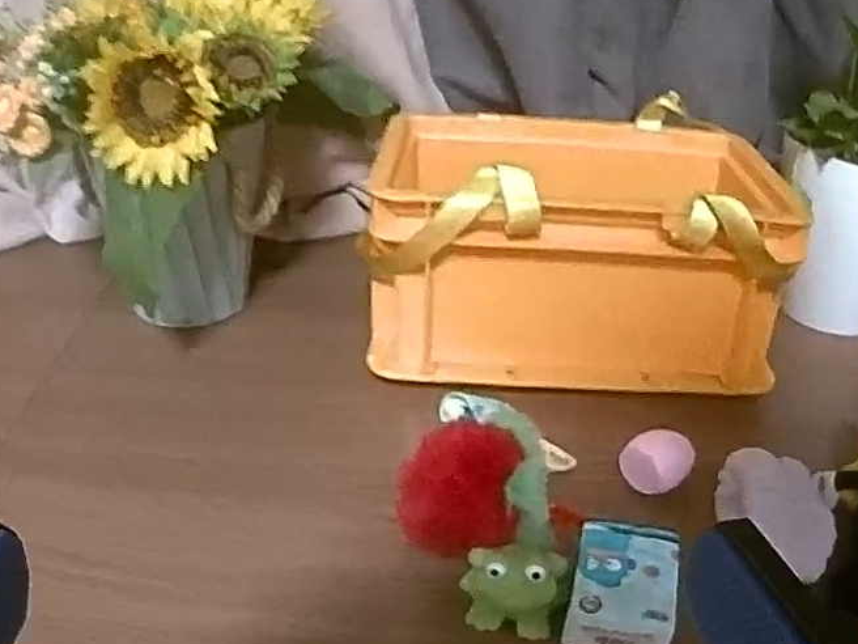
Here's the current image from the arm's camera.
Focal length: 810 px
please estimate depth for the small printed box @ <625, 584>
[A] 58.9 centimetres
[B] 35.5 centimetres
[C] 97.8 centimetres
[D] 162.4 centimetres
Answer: B
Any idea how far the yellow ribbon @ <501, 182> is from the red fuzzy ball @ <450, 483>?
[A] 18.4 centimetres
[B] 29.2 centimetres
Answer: A
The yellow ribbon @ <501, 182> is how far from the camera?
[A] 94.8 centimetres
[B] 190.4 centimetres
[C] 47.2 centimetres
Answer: C
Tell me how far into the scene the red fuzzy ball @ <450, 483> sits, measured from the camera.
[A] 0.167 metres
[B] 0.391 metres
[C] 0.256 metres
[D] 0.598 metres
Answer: B
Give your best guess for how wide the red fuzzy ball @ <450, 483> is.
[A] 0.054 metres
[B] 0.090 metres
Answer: A
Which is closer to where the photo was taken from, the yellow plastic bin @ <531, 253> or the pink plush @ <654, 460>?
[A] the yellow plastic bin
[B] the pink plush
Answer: B
